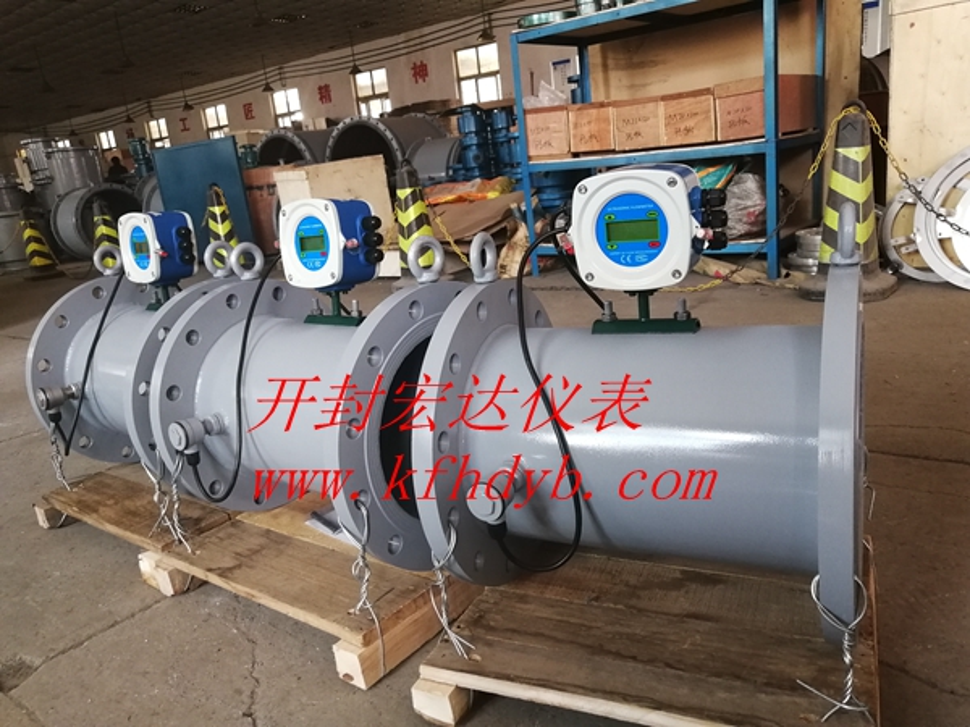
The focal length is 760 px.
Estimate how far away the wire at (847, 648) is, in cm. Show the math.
Edges: (818, 574), (824, 721)
Actual size ≈ 15.4 cm
Apparent size = √((824 − 818)² + (721 − 574)²) = 147 px
Depth = focal length × actual size ÷ apparent size = 760 × 15.4 ÷ 147 = 79.6 cm
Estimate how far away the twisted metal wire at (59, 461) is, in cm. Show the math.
Edges: (51, 424), (65, 488)
Actual size ≈ 13.4 cm
Apparent size = √((65 − 51)² + (488 − 424)²) = 66 px
Depth = focal length × actual size ÷ apparent size = 760 × 13.4 ÷ 66 = 154.3 cm
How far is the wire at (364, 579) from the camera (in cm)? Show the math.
Edges: (357, 499), (379, 678)
Actual size ≈ 22.8 cm
Apparent size = √((379 − 357)² + (678 − 499)²) = 180 px
Depth = focal length × actual size ÷ apparent size = 760 × 22.8 ÷ 180 = 96.3 cm
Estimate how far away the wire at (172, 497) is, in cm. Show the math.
Edges: (177, 454), (188, 552)
Actual size ≈ 17.8 cm
Apparent size = √((188 − 177)² + (552 − 454)²) = 99 px
Depth = focal length × actual size ÷ apparent size = 760 × 17.8 ÷ 99 = 136.6 cm
